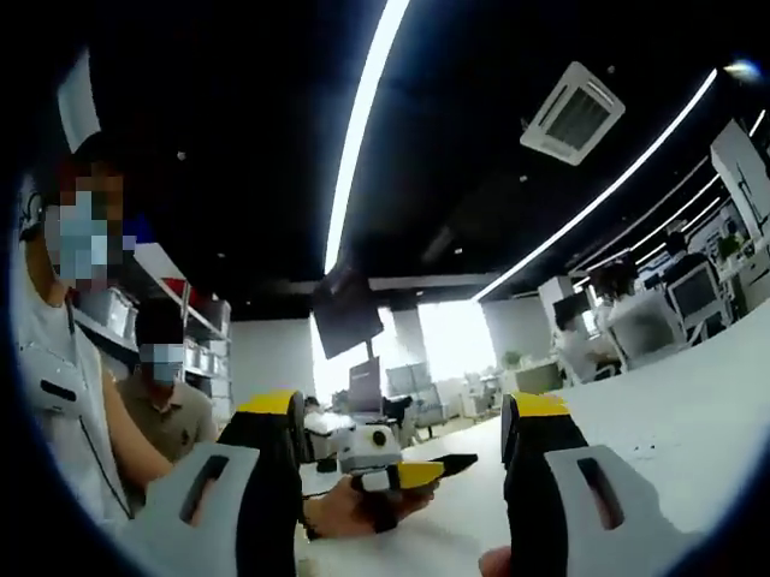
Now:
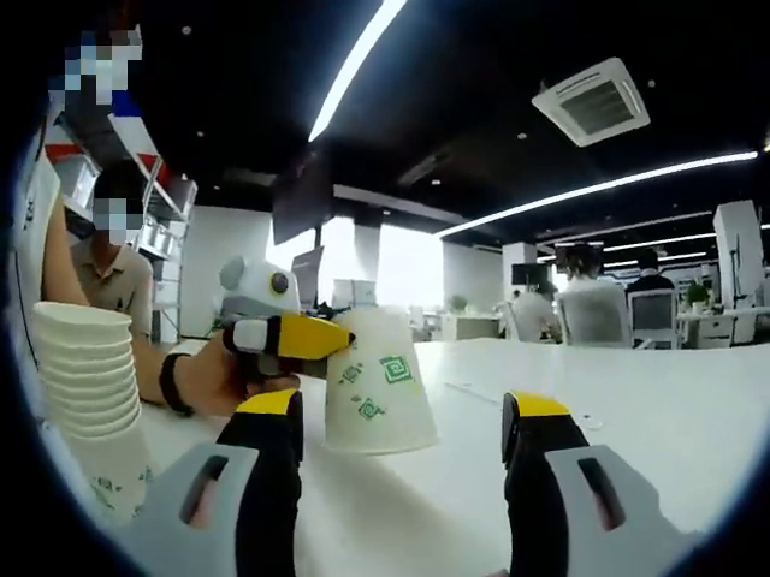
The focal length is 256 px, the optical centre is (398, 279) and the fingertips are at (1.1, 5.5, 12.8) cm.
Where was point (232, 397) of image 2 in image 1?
[363, 520]
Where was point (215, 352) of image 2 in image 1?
[343, 492]
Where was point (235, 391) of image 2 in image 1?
[364, 515]
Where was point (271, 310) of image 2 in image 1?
[385, 460]
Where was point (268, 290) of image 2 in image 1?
[372, 445]
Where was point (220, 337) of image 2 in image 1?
[348, 483]
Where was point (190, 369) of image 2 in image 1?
[321, 505]
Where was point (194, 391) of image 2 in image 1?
[326, 518]
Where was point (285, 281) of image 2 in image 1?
[383, 436]
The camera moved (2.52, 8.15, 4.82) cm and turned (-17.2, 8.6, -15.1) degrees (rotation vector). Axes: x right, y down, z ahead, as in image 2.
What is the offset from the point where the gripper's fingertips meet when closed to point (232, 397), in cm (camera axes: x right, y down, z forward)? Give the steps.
Match in image 1: (363, 520)
Lens distortion: too large to triangulate
Estimated depth ≈ 18.7 cm
Right of the camera ≈ -15.9 cm
Down from the camera ≈ 11.3 cm
Offset = (right, down, depth) - fingertips = (-15.9, 11.3, 18.7) - (1.1, 5.5, 12.8) = (-17.0, 5.8, 5.9) cm
Between the fingers? no
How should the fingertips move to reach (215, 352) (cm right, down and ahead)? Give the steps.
Match in image 1: (343, 492)
Lens distortion: too large to triangulate
Estimated depth ≈ 18.1 cm
Right of the camera ≈ -16.6 cm
Down from the camera ≈ 6.7 cm
Offset = (right, down, depth) - fingertips = (-16.6, 6.7, 18.1) - (1.1, 5.5, 12.8) = (-17.7, 1.2, 5.3) cm
Between the fingers? no
